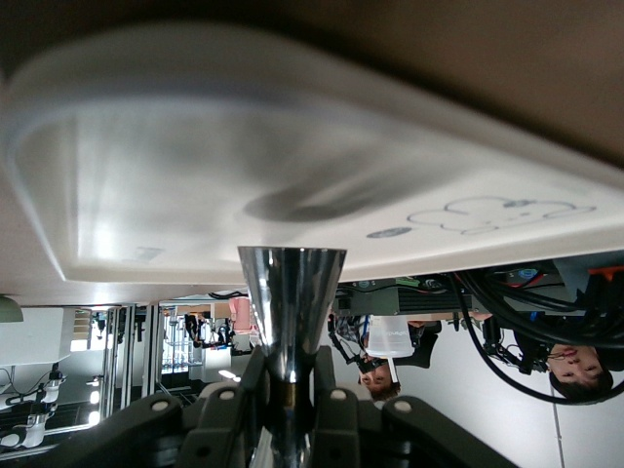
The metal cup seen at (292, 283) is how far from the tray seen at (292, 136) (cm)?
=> 5.6 centimeters
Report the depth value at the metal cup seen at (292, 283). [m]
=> 0.121 meters
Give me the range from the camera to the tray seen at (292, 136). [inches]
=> 3.0 inches
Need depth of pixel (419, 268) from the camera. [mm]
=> 267 millimeters
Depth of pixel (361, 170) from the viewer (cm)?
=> 9.7 centimeters
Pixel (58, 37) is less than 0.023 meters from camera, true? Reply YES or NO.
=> NO
